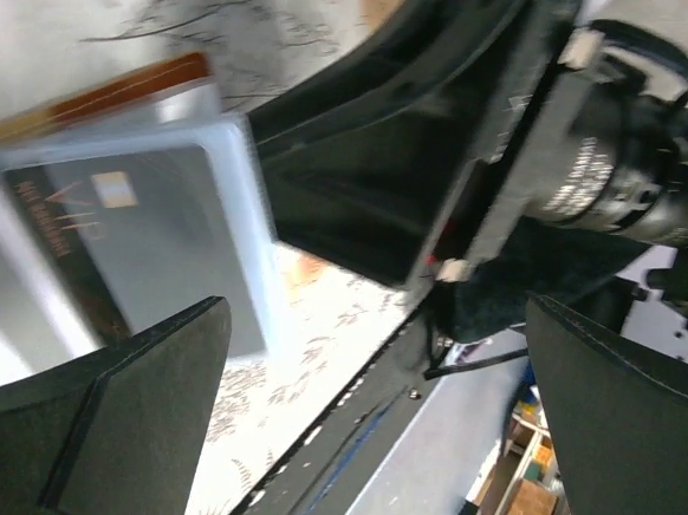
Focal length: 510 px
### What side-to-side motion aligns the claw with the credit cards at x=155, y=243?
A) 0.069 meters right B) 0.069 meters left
B) 0.069 meters left

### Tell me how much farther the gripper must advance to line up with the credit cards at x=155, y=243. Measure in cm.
1.7 centimeters

